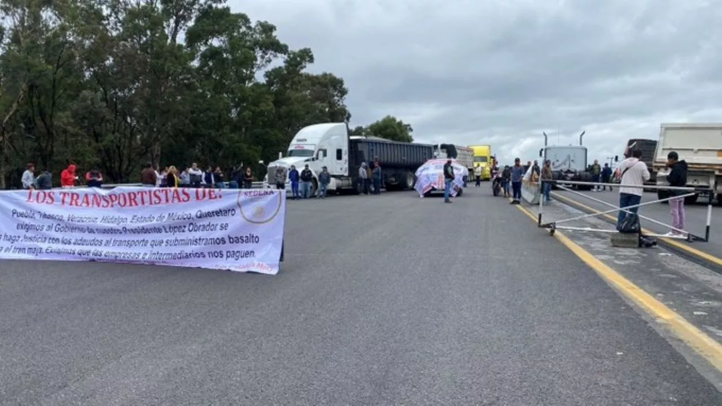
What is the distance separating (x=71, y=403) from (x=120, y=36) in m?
38.9

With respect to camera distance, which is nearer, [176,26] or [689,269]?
[689,269]

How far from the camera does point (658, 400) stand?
418 cm

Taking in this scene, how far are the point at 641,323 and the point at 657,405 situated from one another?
6.81 ft

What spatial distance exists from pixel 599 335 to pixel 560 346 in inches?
20.6

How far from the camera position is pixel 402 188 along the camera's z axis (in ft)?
131

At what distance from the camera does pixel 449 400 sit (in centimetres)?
422

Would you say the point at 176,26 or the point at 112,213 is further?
the point at 176,26

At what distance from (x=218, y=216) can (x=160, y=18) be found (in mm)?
34049

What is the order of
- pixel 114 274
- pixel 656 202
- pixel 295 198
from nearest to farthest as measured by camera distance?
pixel 114 274 → pixel 656 202 → pixel 295 198

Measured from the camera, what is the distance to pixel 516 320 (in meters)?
6.16

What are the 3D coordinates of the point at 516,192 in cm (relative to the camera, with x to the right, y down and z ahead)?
(588, -39, 2419)

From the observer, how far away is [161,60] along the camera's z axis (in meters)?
39.5

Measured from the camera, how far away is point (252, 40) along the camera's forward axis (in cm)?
5078

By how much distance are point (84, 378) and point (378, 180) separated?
29635 mm

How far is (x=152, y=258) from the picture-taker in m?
9.83

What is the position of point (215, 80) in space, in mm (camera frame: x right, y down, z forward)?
(-10712, -9013, 47094)

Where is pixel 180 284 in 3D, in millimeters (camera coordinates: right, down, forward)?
(-2306, 1043, 8203)

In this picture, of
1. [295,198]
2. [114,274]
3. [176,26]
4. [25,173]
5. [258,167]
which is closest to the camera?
[114,274]

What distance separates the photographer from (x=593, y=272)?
8.72 meters

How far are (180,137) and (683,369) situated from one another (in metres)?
45.6

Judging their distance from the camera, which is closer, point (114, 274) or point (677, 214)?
point (114, 274)

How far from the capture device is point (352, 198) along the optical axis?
2930cm
